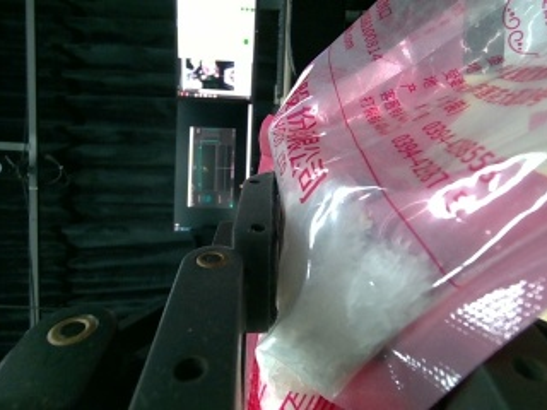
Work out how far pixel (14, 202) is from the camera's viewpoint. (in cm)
223.6
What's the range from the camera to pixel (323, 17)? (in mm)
1300
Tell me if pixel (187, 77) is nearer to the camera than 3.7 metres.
yes
